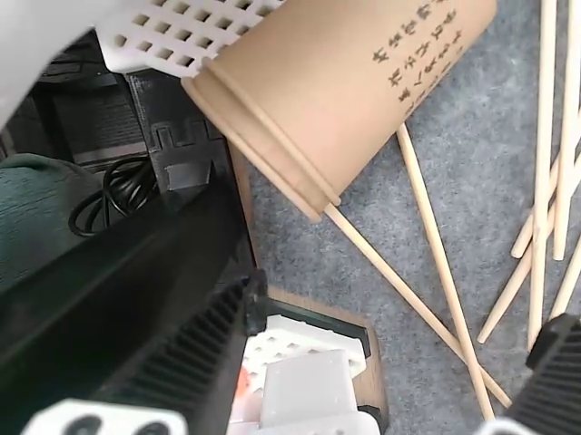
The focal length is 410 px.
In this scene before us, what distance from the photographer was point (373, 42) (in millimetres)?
139

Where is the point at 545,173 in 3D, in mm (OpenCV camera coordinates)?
(116, -21, 195)

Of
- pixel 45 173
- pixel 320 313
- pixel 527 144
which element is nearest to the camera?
pixel 527 144

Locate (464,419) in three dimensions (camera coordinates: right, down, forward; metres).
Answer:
(0.095, 0.116, 0.237)

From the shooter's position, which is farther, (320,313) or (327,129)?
(320,313)

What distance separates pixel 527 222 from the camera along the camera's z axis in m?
0.20

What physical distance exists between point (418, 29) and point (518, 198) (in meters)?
0.10

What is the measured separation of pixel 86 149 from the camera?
112.7 centimetres

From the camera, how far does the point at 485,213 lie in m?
0.20

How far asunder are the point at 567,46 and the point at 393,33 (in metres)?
0.10

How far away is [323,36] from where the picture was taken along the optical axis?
13.7 centimetres

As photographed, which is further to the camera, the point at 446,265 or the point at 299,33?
the point at 446,265

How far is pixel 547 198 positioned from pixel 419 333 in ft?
0.31

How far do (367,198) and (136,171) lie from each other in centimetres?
20.6

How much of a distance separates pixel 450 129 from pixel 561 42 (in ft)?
0.19

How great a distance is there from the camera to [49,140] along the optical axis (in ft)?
3.67

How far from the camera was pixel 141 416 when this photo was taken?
7.2cm

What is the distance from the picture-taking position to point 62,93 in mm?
1089

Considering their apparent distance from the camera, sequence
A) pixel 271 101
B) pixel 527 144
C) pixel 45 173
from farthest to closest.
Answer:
1. pixel 45 173
2. pixel 527 144
3. pixel 271 101

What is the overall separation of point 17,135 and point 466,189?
49.71 inches

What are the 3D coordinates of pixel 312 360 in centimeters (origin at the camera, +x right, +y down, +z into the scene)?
(0.6, 7.3, 20.9)

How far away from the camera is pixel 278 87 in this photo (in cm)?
13.4

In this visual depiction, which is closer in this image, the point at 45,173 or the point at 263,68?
the point at 263,68
